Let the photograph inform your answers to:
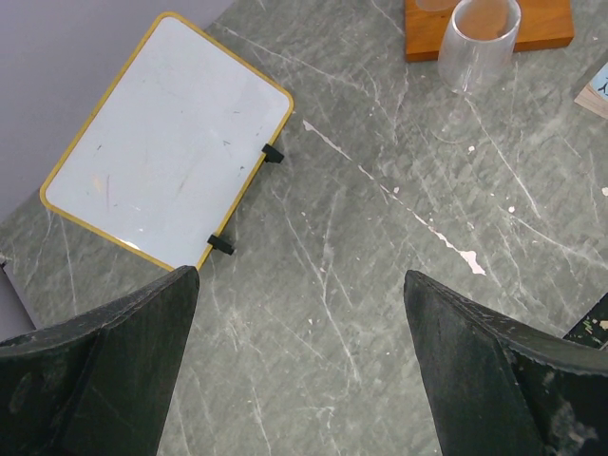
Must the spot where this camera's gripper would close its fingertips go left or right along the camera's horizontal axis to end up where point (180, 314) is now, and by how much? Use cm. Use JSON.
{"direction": "left", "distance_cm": 4.4}

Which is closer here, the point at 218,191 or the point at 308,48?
the point at 218,191

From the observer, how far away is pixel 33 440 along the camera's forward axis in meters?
0.065

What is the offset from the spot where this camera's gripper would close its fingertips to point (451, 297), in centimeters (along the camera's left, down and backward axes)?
(-4.3, 0.1, 4.0)

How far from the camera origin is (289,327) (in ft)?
1.569

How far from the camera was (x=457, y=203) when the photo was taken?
0.472 m

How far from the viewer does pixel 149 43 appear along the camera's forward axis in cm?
47.7

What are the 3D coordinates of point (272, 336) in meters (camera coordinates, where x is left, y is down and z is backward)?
(0.040, 0.137, -0.480)

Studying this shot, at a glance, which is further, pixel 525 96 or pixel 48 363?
pixel 525 96

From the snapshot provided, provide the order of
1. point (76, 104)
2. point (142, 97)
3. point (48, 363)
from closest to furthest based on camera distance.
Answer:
1. point (48, 363)
2. point (142, 97)
3. point (76, 104)

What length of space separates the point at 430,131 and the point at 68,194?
47.3cm

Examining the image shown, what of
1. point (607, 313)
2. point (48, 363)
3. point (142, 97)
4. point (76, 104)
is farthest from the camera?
point (76, 104)

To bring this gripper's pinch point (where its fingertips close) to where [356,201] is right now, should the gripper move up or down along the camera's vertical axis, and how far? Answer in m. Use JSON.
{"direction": "up", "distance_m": 0.057}

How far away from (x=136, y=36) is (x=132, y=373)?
63.2cm

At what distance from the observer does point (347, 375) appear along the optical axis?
1.468 feet

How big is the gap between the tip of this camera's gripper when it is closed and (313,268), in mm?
344

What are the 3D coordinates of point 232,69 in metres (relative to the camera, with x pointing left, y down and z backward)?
(0.098, -0.222, -0.511)

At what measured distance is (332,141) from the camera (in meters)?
0.535

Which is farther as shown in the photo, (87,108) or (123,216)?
(87,108)

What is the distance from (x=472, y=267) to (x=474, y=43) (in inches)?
9.79

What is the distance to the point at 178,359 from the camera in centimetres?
12.9

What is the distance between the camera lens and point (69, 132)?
614 mm

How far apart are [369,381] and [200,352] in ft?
0.729

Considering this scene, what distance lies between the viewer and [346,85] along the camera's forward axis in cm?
55.4

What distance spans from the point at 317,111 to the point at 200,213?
228mm

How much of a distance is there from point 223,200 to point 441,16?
0.406 meters

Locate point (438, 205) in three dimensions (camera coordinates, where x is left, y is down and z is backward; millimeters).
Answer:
(-174, -32, -477)
